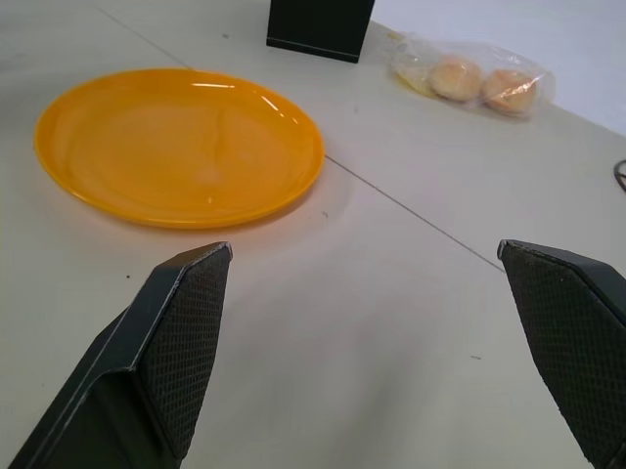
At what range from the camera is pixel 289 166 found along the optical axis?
31.1 cm

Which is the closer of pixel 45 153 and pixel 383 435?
pixel 383 435

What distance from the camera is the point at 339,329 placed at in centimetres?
21.2

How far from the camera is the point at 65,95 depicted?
291mm

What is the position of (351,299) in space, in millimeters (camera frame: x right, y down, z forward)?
(26, 39, 233)

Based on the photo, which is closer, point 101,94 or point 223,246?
point 223,246

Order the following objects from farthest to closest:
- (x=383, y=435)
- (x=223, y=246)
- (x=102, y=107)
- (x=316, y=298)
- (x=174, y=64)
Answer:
1. (x=174, y=64)
2. (x=102, y=107)
3. (x=316, y=298)
4. (x=383, y=435)
5. (x=223, y=246)

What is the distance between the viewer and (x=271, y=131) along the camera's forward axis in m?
0.342

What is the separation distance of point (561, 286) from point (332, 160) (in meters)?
0.288

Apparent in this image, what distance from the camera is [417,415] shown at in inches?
7.11

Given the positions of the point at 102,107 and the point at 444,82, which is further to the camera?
the point at 444,82

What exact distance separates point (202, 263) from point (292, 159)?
0.245 m

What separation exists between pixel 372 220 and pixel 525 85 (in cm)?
35.5

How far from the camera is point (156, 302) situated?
6.6cm

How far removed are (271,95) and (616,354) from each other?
338 mm

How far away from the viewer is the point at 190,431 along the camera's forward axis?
0.072m

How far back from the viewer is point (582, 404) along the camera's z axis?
71 millimetres

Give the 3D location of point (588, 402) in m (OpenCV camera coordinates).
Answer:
(0.051, 0.031, 0.069)

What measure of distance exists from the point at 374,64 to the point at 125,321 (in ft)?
1.790

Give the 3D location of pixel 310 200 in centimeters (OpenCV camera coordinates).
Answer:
(0.2, -2.6, 29.9)

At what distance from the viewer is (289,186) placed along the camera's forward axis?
293mm

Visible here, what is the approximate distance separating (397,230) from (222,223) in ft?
0.445

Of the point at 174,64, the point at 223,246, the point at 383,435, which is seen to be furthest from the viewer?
the point at 174,64
